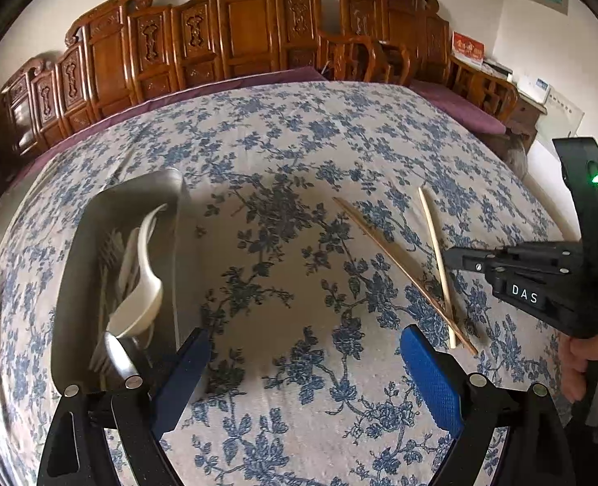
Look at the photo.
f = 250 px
Straight-line distance, the floral tablecloth @ column 290, row 153 to the spot @ column 118, row 358? Tell me briefly.
Around 11.9 inches, point to point.
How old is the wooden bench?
Can't tell from the photo.
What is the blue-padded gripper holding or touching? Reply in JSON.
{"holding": null, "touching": null}
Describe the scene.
A table covered with a blue and white floral cloth holds a grey tray of utensils and a pair of chopsticks. Dark gripper jaws with blue pads are in the foreground, and another black device is held by a hand at the right. Carved wooden seating with purple cushions stands behind the table.
What is the depth value of the spot @ column 118, row 358? Tell me briefly.
The spot @ column 118, row 358 sits about 4.6 inches away.
Can you tell me whether the floral tablecloth @ column 290, row 153 or the point at column 391, row 430 is closer to the camera? Tell me briefly.
The point at column 391, row 430.
